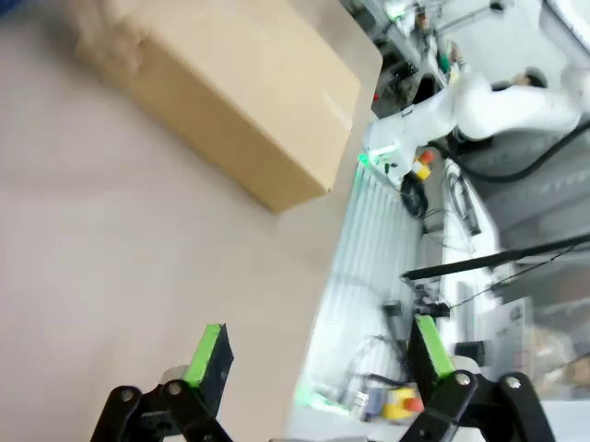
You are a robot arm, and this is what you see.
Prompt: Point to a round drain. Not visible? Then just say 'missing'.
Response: missing

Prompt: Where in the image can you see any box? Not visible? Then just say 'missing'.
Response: [244, 87]

